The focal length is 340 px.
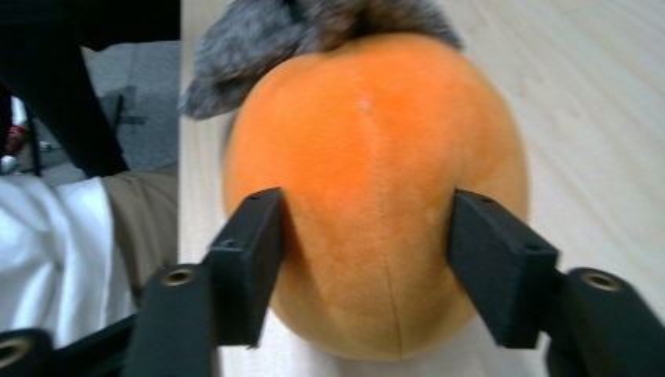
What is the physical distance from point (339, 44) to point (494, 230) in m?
0.092

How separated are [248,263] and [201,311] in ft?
0.044

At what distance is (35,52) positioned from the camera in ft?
1.055

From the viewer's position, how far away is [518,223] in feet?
0.245

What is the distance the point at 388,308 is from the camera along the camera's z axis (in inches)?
3.47

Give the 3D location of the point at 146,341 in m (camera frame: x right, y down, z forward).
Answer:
(-0.027, 0.022, 0.049)

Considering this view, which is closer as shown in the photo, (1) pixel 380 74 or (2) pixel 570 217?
(1) pixel 380 74

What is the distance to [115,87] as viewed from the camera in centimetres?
135.0

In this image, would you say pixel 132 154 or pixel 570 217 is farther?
pixel 132 154

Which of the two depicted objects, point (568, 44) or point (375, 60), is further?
point (568, 44)

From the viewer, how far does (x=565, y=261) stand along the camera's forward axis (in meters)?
0.167

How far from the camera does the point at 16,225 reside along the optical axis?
0.226 m

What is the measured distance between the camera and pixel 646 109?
0.217 m

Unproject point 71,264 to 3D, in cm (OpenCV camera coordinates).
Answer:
(-18.7, 5.5, 24.2)

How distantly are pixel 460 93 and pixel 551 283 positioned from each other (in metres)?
0.071

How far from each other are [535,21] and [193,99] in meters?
0.278

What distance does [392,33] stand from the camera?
0.454ft

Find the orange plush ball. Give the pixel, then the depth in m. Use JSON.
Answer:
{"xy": [374, 181], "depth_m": 0.095}
